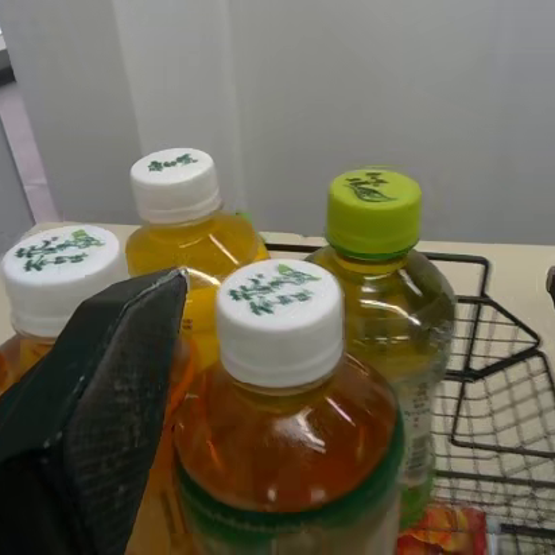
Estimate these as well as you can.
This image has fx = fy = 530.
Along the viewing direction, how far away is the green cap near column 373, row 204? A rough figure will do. Depth: 16 cm.
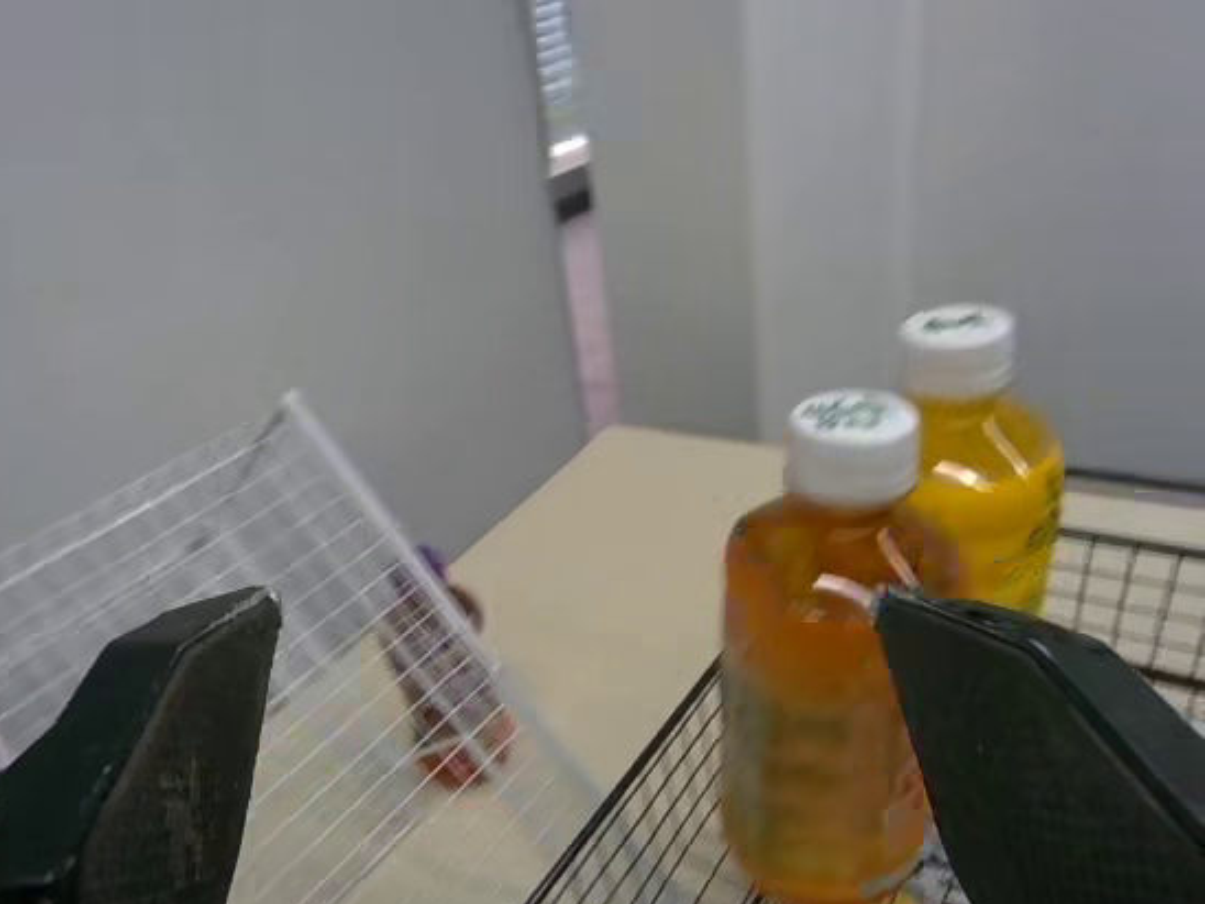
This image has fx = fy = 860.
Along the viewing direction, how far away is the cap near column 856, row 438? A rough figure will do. Depth: 20 cm.
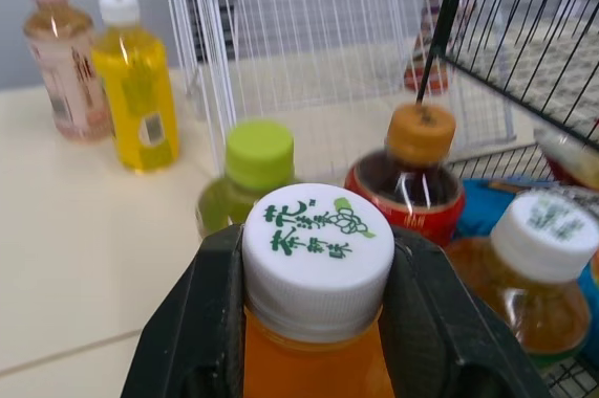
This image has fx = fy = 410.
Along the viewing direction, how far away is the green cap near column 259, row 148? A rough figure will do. Depth: 17 cm.
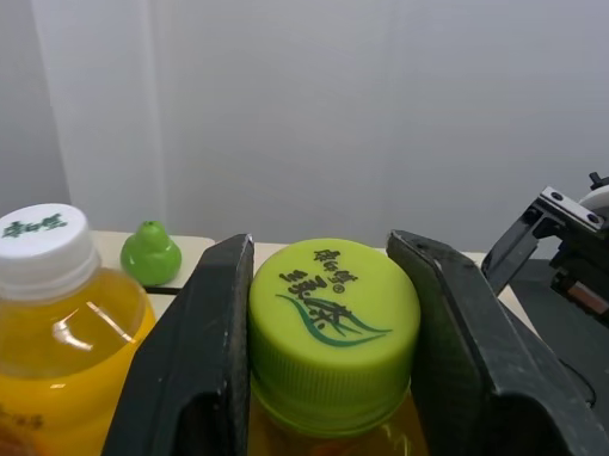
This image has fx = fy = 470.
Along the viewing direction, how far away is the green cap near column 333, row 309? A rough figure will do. Depth: 8 cm.
